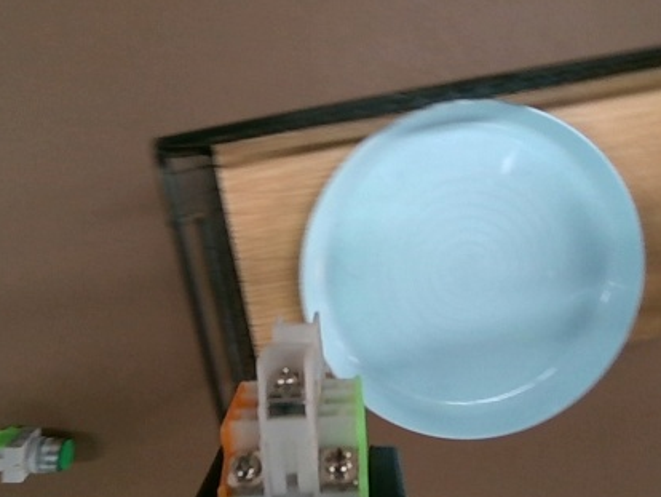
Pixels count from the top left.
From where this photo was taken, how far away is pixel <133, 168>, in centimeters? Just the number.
48.9
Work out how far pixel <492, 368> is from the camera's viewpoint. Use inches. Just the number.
13.9
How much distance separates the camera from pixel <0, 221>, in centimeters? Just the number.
49.3
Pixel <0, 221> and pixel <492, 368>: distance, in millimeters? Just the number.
391
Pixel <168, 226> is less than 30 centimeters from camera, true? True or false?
false
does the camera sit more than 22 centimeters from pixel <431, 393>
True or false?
true
